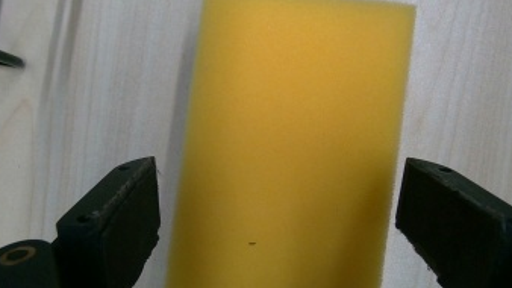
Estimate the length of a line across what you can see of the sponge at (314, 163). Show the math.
Real size ≈ 6.9 cm
Endpoints: (185, 147), (393, 174)
Size in the image = √((393 - 185)² + (174 - 147)²) = 210 px
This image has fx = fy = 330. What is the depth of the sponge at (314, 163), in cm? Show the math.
Depth = focal length · real size / size in the image = 330 · 6.9 / 210 = 10.8 cm
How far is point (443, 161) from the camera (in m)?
0.14
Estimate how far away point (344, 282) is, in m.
0.11
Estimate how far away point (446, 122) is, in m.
0.14
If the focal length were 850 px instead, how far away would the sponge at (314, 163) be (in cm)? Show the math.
Depth = focal length · real size / size in the image = 850 · 6.9 / 210 = 27.9 cm
